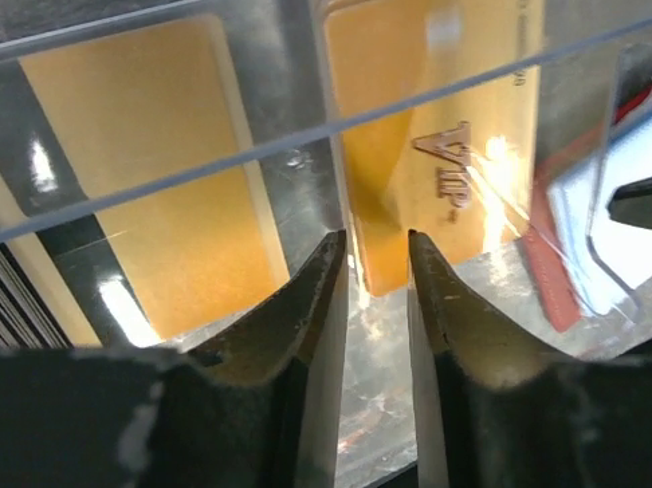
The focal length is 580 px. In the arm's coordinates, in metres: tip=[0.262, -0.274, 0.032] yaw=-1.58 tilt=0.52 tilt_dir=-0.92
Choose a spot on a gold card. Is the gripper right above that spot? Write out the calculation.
Gold card: pixel (440, 158)
Where the gripper would land: (377, 245)
Gap right in the image ≈ 0.017 m
Gap up in the image ≈ 0.022 m
Image right, in the arm's axes = (cos(yaw), sin(yaw)) = (cos(-1.58), sin(-1.58)) = (-0.009, -1.000)
Image up, in the arm's axes = (-sin(yaw), cos(yaw)) = (1.000, -0.009)
Move = gap right · image right + gap up · image up = 0.017 · (-0.009, -1.000) + 0.022 · (1.000, -0.009) = (0.022, -0.017) m
Goal = tip + move = (0.262, -0.274) + (0.022, -0.017) = (0.284, -0.291) m
Distance to move = √(0.022² + (-0.017)²) = 0.028 m
Lined up (within 0.02 m)? 0.028 ≥ 0.02, so no
